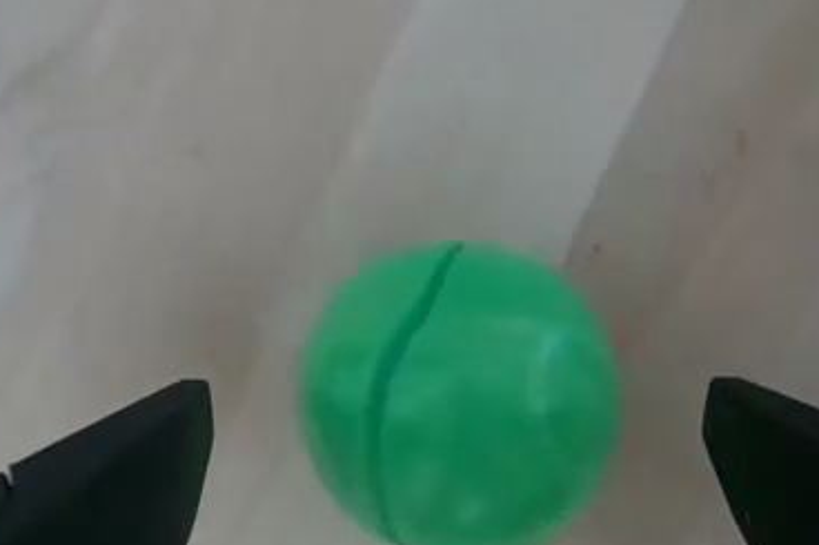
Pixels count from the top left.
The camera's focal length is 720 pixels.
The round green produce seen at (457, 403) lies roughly 2 cm from the fingertips.
